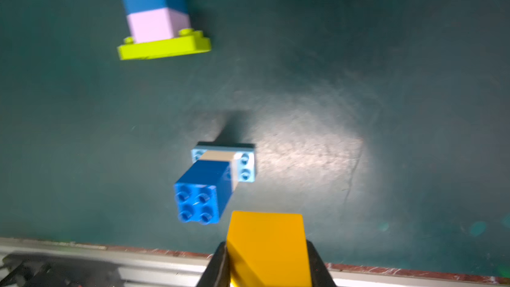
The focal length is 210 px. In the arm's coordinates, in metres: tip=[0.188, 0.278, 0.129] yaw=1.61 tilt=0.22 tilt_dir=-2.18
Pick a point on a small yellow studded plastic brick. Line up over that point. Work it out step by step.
Small yellow studded plastic brick: pixel (268, 260)
Spot straight below the gripper: (261, 255)
Offset right in the picture ≈ 0.004 m
Offset up in the picture ≈ 0.011 m (as if seen from straight overhead; perspective puts the point's pixel below the landing spot)
Picture right, in the arm's axes = (cos(yaw), sin(yaw)) = (cos(1.61), sin(1.61)) = (-0.039, 0.999)
Picture up, in the arm's axes = (-sin(yaw), cos(yaw)) = (-0.999, -0.039)
Move = offset right × picture right + offset up × picture up = 0.004 × (-0.039, 0.999) + 0.011 × (-0.999, -0.039) = (-0.011, 0.004) m
Target = tip + move = (0.188, 0.278) + (-0.011, 0.004) = (0.177, 0.282) m
Distance to move = √((-0.011)² + 0.004²) = 0.012 m
Lined up before moving (within 0.02 m)? 0.012 < 0.02, so yes
